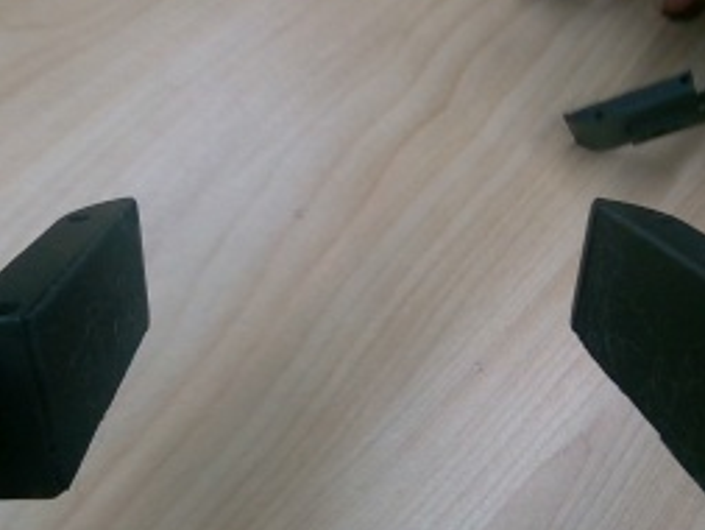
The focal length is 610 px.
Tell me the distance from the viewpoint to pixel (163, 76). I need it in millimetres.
I'd say 210 mm.
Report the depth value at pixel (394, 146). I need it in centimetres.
Maybe 21.7 cm.
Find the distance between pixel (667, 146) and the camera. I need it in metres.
Around 0.242 m.
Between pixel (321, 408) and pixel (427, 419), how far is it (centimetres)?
3.2 cm or so.
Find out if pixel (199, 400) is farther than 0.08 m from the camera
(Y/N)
Y
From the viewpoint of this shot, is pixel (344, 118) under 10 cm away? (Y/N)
N
